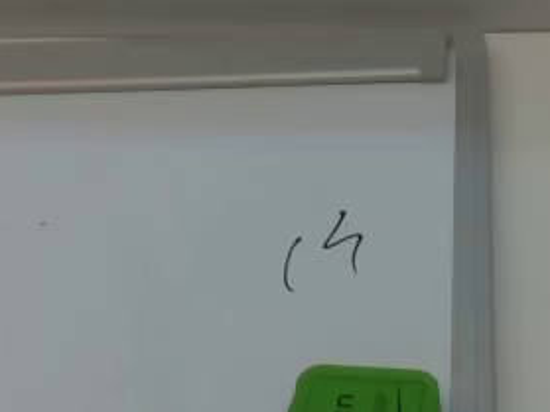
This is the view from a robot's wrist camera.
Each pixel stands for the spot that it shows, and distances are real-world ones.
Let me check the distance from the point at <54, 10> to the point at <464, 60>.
246 millimeters
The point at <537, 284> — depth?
522 millimeters
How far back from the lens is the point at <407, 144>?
607 millimeters
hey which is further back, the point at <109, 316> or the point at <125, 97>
The point at <125, 97>
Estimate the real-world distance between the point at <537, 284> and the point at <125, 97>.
260 millimeters
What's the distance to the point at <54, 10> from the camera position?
732 millimeters
